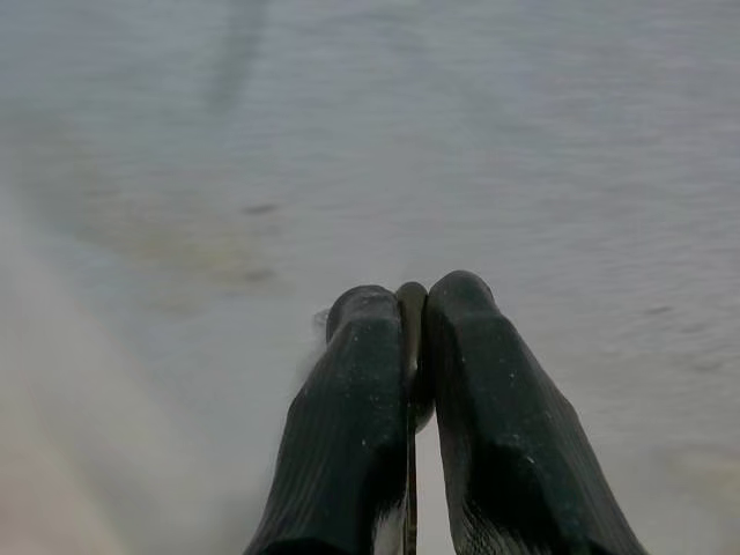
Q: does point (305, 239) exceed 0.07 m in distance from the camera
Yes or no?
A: Yes.
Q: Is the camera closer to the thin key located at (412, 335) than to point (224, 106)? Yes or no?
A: Yes.
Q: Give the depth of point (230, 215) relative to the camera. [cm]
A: 16.9 cm.
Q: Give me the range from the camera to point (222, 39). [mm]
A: 135 mm.
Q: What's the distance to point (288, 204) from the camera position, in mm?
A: 157 mm.
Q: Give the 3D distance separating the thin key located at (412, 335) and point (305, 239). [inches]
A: 3.2 in.
